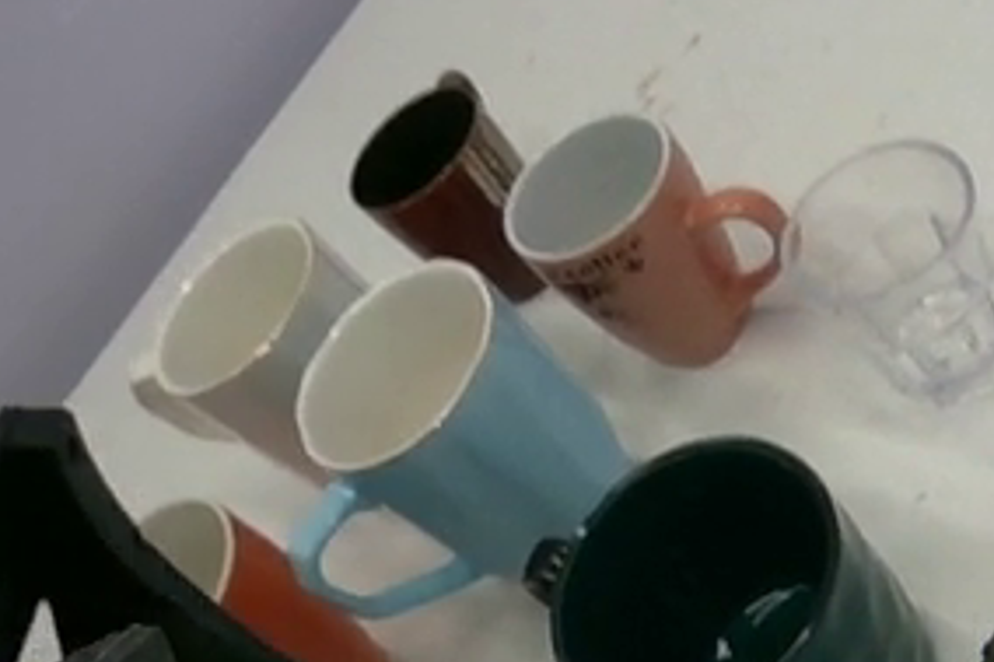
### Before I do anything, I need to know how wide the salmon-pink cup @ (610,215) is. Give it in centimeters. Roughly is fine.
roughly 6 cm

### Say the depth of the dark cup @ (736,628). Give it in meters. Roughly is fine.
roughly 0.44 m

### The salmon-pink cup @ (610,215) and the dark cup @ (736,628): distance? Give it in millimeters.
roughly 165 mm

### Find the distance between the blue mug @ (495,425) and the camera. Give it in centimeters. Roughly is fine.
roughly 44 cm

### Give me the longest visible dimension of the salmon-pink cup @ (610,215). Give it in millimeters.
roughly 97 mm

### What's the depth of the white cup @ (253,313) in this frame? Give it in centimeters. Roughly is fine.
roughly 54 cm

